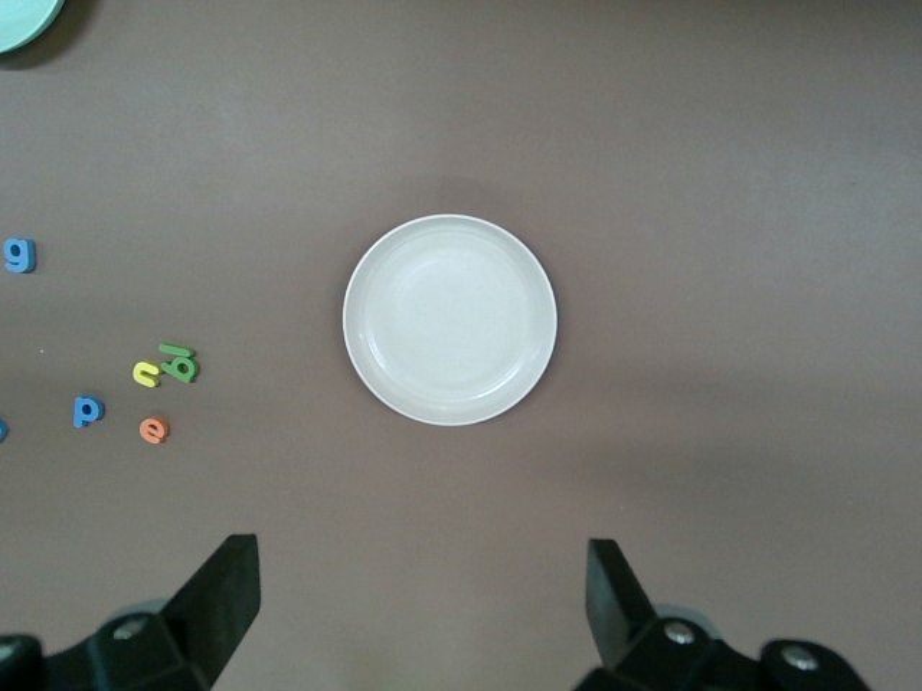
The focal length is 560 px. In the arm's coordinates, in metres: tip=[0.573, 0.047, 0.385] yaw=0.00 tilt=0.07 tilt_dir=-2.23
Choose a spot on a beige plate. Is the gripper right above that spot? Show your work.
Beige plate: pixel (450, 321)
Spot straight below the gripper: (466, 341)
Offset right in the picture ~ -0.016 m
Offset up in the picture ~ 0.020 m
Picture right, in the arm's axes = (cos(yaw), sin(yaw)) = (cos(0.00), sin(0.00)) = (1.000, 0.000)
Picture up, in the arm's axes = (-sin(yaw), cos(yaw)) = (0.000, 1.000)
Move = offset right * picture right + offset up * picture up = -0.016 * (1.000, 0.000) + 0.020 * (0.000, 1.000) = (-0.016, 0.020) m
Goal = tip + move = (0.573, 0.047) + (-0.016, 0.020) = (0.557, 0.067) m
Distance to move = sqrt((-0.016)**2 + 0.020**2) = 0.026 m
Lined up (within 0.02 m)? 0.026 >= 0.02, so no
